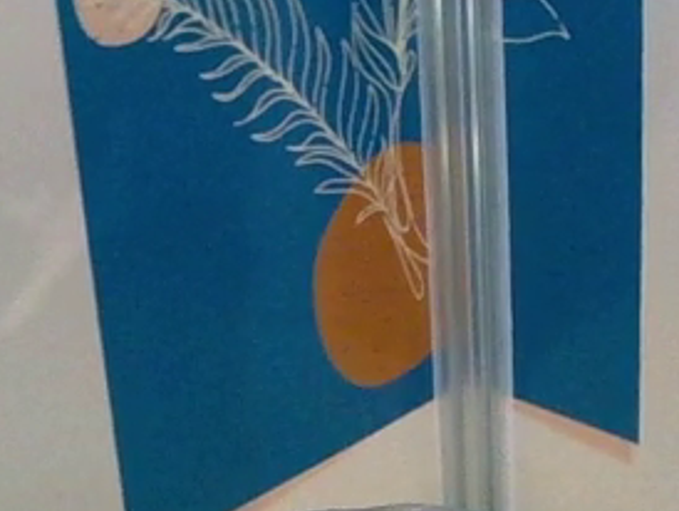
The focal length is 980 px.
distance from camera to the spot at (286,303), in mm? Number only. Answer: 592
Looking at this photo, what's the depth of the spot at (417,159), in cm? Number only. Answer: 64.9
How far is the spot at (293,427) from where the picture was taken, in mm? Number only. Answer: 618
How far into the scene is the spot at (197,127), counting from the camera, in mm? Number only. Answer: 520
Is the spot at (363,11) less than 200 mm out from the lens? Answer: no
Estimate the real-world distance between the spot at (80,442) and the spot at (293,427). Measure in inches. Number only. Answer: 5.9
